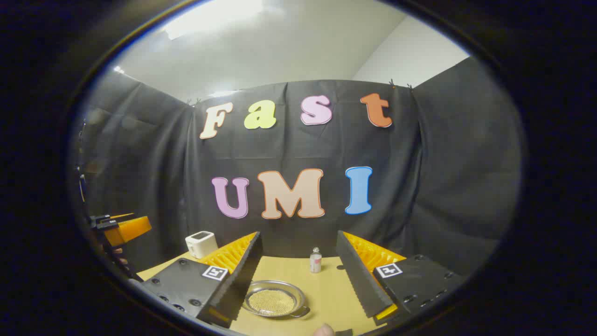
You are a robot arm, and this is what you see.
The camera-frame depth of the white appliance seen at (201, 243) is 65.6 cm.
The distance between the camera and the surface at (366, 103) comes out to 87.5 cm.
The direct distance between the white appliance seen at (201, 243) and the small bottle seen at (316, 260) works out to 68.0 cm.
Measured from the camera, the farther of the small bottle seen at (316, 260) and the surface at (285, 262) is the surface at (285, 262).
